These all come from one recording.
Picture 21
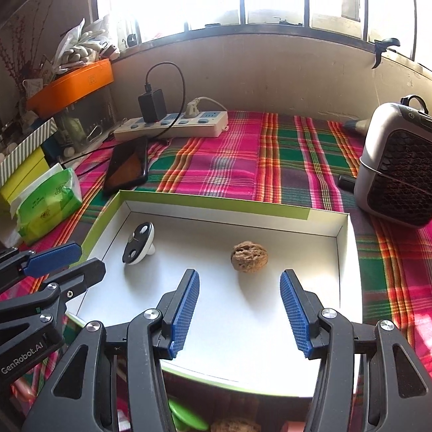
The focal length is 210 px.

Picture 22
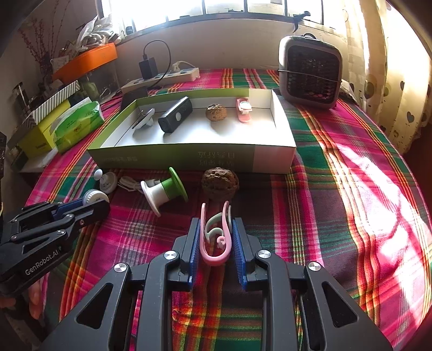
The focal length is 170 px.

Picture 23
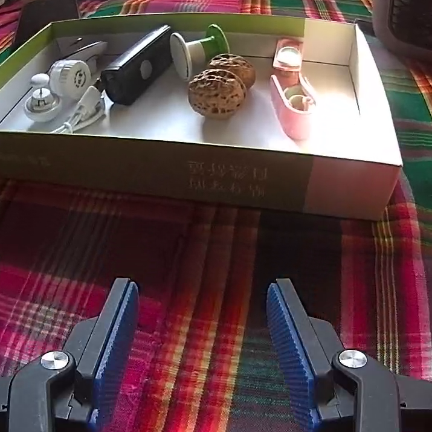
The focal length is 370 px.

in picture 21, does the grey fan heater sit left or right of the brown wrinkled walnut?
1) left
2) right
2
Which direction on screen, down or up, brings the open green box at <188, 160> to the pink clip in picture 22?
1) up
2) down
2
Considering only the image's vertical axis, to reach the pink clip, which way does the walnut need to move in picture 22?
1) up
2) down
2
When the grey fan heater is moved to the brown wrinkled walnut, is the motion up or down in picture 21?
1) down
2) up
1
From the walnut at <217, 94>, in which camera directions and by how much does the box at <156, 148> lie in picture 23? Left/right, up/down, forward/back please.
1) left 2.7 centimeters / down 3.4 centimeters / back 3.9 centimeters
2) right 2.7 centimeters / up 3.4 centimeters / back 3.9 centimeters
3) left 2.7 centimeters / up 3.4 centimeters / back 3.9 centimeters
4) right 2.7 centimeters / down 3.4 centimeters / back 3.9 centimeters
1
